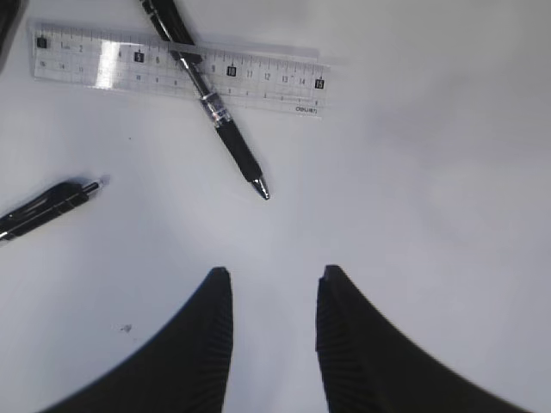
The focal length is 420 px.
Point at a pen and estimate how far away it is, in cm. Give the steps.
Position in the image: (62, 198)
Opposite edges: (41, 196), (53, 218)
Apparent span = sqrt((53 - 41)^2 + (218 - 196)^2) = 25 px
Actual span: about 1.4 cm
Distance = focal length * actual span / apparent span = 420 * 1.4 / 25 = 23.5 cm
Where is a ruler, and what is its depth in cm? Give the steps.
Position in the image: (90, 58)
Opposite edges: (31, 49), (327, 88)
Apparent span = sqrt((327 - 31)^2 + (88 - 49)^2) = 299 px
Actual span: about 16.0 cm
Distance = focal length * actual span / apparent span = 420 * 16.0 / 299 = 22.5 cm
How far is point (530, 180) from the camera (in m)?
0.301
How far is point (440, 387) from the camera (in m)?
0.065
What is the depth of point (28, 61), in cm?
22.7
